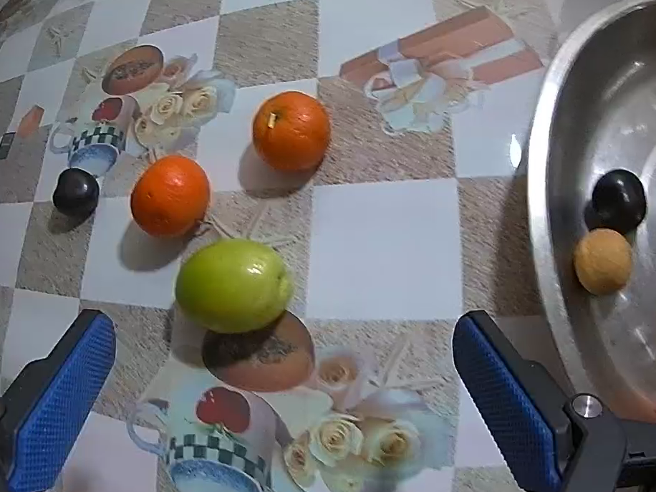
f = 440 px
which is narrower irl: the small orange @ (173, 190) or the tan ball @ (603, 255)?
the tan ball
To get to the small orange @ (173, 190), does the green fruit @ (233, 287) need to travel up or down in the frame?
up
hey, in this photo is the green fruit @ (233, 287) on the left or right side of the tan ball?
left
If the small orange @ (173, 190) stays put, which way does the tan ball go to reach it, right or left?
left
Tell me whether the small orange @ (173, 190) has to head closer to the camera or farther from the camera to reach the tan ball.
closer
